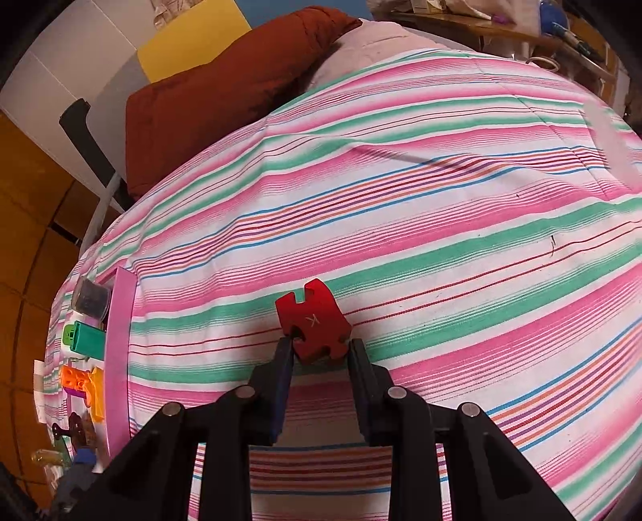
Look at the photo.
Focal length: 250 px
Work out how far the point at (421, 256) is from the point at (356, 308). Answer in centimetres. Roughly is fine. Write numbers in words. five centimetres
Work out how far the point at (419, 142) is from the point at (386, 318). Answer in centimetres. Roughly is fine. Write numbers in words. sixteen centimetres
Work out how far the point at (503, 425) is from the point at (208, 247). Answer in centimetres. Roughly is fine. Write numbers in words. twenty-five centimetres
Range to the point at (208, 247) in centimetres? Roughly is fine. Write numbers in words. twenty centimetres
